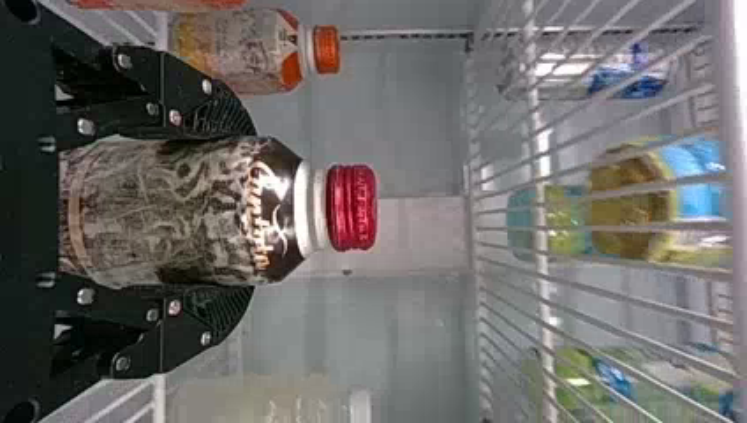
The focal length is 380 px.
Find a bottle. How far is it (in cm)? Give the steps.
Position in the image: (185, 212)
Edges: (216, 142), (219, 283)
Size in the image = √((219 - 216)² + (283 - 142)²) = 141 px
Real size ≈ 5.7 cm
Distance from the camera = focal length · real size / size in the image = 380 · 5.7 / 141 = 15.4 cm
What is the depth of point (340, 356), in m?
0.457
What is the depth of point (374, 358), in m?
0.456
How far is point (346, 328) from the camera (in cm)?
45.8
